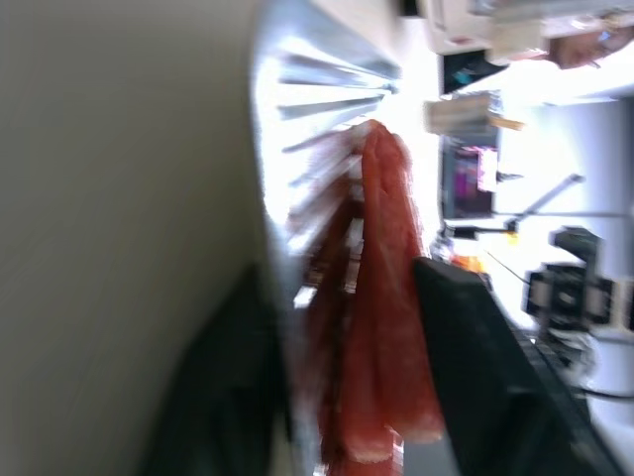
**Question:** closer one? the spot at (515, 331) / the spot at (581, 299)
A) the spot at (515, 331)
B) the spot at (581, 299)
**Answer:** A

**Question:** Camera-to-spot at (421, 305) range?
A) 1.7 inches
B) 0.8 inches
C) 3.6 inches
D) 7.4 inches
**Answer:** C

**Question:** Between the spot at (609, 301) and the spot at (300, 461), how far is it?
A) 19.1 inches
B) 8.1 inches
C) 5.3 inches
D) 12.4 inches
**Answer:** D

**Question:** How far are the spot at (394, 186) and the spot at (421, 305) from each other?
A) 1.6 inches
B) 0.8 inches
**Answer:** A

**Question:** How much distance lies between the spot at (515, 331) and the spot at (581, 299), point to point?
A) 11.9 inches
B) 20.4 inches
**Answer:** A

**Question:** The spot at (532, 282) or the spot at (394, 186): which one is nearer the camera?
A) the spot at (394, 186)
B) the spot at (532, 282)
**Answer:** A

**Question:** the depth at the spot at (300, 461)?
A) 1.8 inches
B) 6.3 inches
C) 3.3 inches
D) 0.9 inches
**Answer:** C

**Question:** distance from camera to the spot at (609, 301)?
A) 7.7 inches
B) 3.3 inches
C) 11.8 inches
D) 5.0 inches
**Answer:** C

